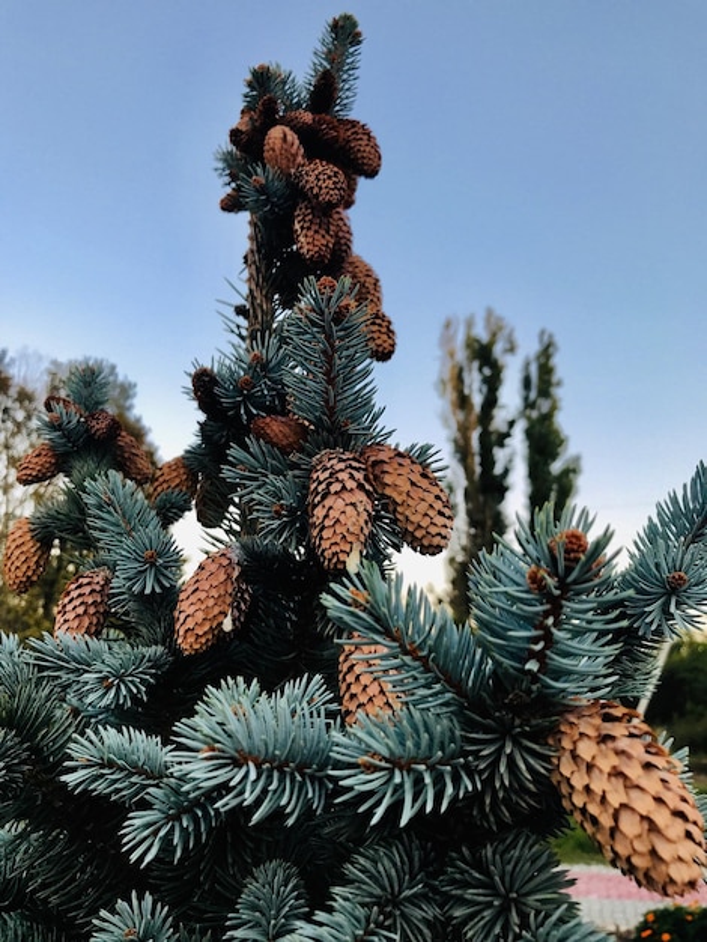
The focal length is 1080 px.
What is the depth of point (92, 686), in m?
0.777
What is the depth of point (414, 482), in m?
0.768
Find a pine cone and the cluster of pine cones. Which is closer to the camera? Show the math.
Pine cone: at (339, 509), depth ≈ 72.7 cm
Cluster of pine cones: at (315, 196), depth ≈ 95.9 cm
Compare the depths: 72.7 < 95.9
Closer: pine cone
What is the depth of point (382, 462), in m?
0.781
